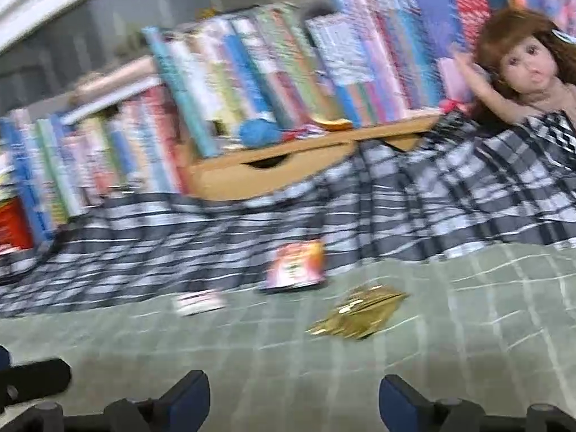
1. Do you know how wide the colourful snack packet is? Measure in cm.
Around 5.2 cm, I'd say.
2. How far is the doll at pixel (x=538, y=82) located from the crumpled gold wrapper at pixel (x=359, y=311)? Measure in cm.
About 34.0 cm apart.
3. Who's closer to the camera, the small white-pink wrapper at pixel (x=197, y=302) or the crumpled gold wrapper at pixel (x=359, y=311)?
That's the crumpled gold wrapper.
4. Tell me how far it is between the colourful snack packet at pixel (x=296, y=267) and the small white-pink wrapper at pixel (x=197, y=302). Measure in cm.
10.2 cm
